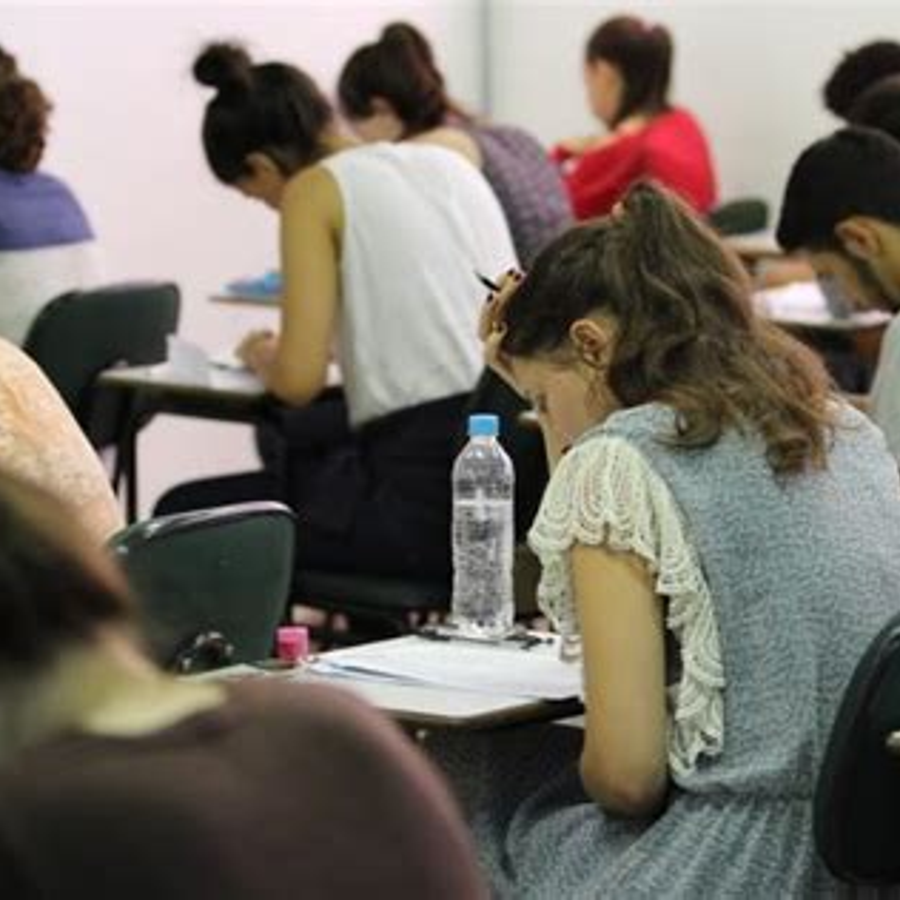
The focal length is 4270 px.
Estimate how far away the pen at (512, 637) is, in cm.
570.1
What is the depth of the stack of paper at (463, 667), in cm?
536.4
